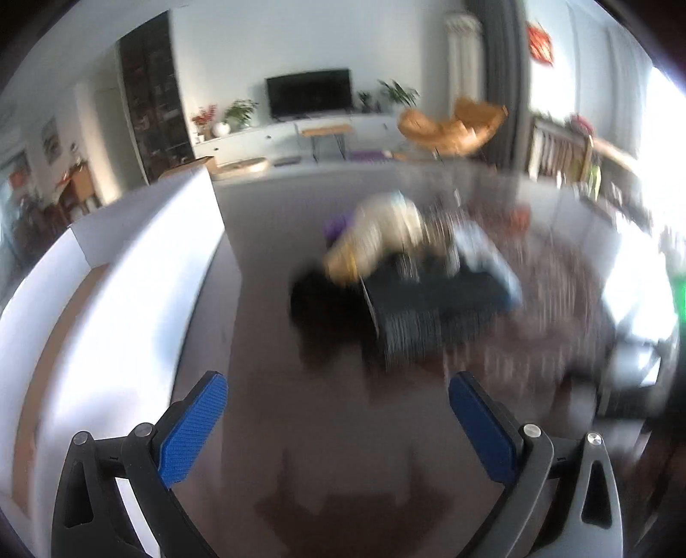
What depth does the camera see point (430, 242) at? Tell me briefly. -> Around 23.0 centimeters.
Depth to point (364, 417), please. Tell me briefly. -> 16.2 centimeters or so.
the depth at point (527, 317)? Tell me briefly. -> 20.4 centimeters or so.
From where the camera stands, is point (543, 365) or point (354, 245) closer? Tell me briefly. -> That's point (543, 365).
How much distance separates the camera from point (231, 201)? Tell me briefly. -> Roughly 47.9 centimeters.
